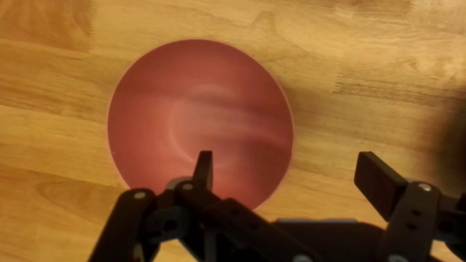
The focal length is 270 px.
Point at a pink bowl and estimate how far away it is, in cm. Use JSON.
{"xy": [199, 99], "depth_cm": 29.9}
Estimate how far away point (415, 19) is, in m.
0.262
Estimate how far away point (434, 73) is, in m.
0.270
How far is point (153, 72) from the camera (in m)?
0.264
